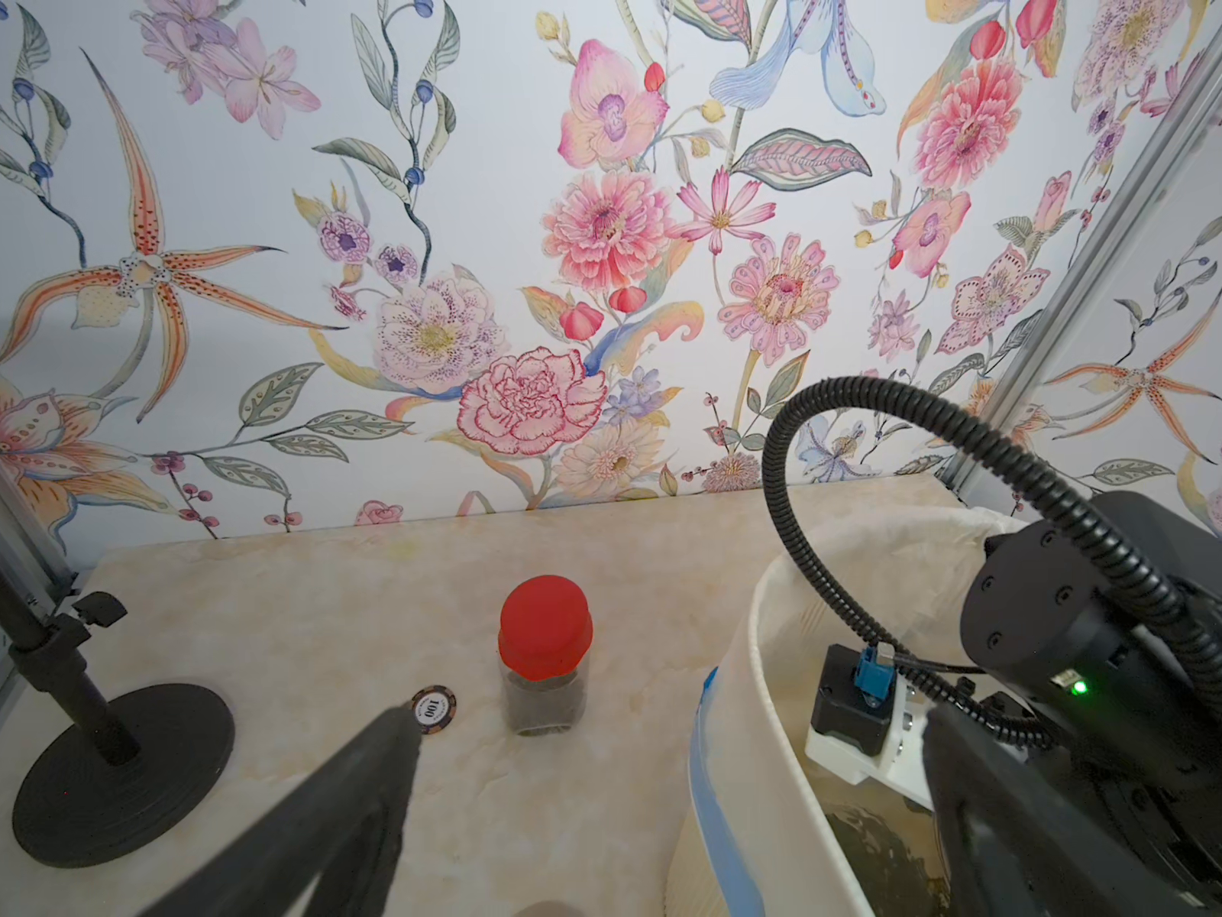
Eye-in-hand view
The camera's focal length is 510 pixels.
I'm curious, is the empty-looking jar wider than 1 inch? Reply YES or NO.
YES
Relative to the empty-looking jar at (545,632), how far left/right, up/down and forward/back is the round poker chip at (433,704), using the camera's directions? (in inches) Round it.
5 inches left, 3 inches down, 3 inches forward
